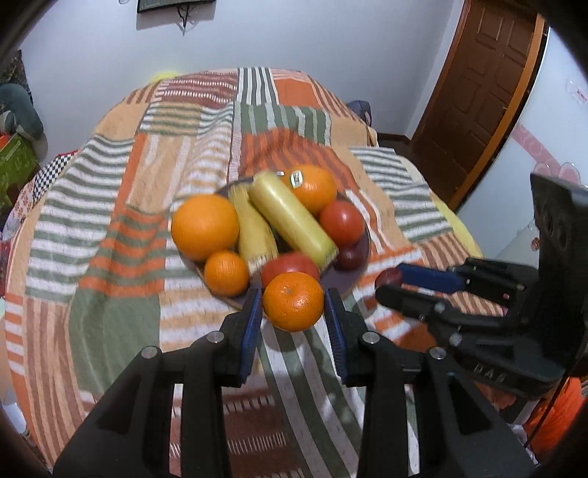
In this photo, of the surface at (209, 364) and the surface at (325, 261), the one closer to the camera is the surface at (209, 364).
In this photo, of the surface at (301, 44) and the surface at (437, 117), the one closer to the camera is the surface at (301, 44).
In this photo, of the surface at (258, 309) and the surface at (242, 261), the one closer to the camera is the surface at (258, 309).
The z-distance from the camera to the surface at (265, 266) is 18.0 centimeters.
